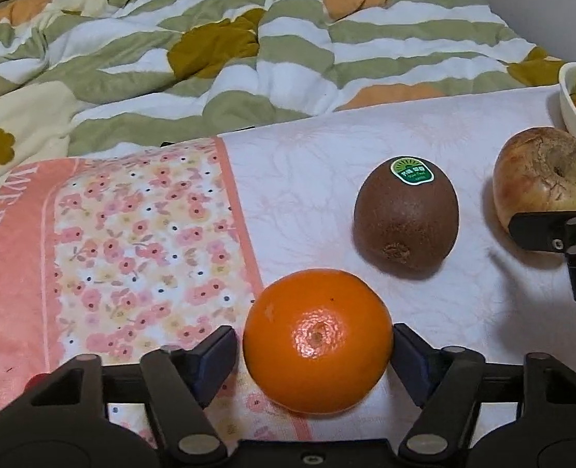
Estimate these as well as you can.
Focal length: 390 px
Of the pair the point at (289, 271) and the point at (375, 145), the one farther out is the point at (375, 145).
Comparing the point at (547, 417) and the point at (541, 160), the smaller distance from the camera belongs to the point at (547, 417).
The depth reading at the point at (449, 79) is 20 in.
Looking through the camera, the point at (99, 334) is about 7 in away.
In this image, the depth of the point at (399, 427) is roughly 6 in.
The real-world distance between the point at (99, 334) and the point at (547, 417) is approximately 7 in.
